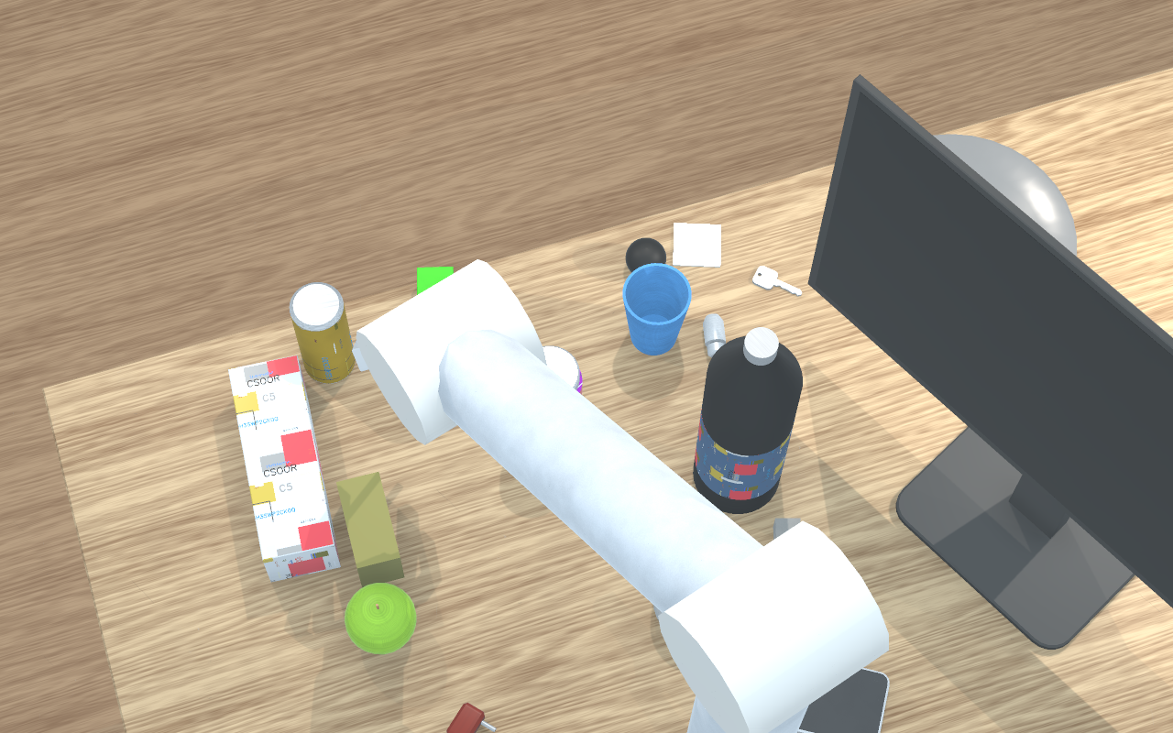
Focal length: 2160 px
So how far away from us is the plug at (714, 333) in this picture?
A: 222 cm B: 129 cm C: 75 cm D: 382 cm
A: 222 cm
Tell me how far into the scene the surface at (622, 502) sits, measured from the camera.
A: 435 cm B: 153 cm C: 258 cm D: 91 cm
B: 153 cm
What's the camera depth reading for the monitor at (1005, 377)?
A: 196 cm B: 792 cm C: 394 cm
A: 196 cm
